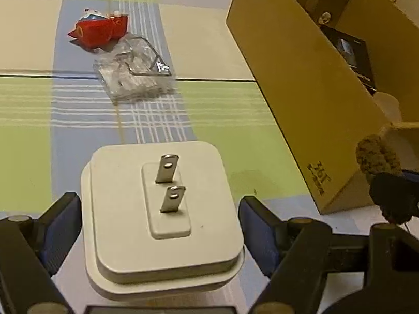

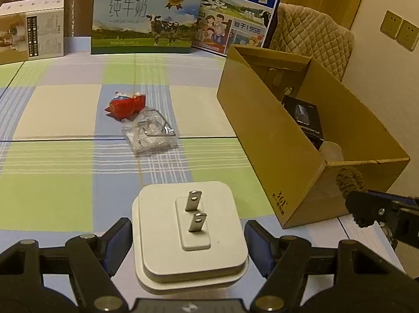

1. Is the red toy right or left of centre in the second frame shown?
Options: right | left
left
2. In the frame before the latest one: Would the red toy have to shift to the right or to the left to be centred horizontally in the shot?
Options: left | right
right
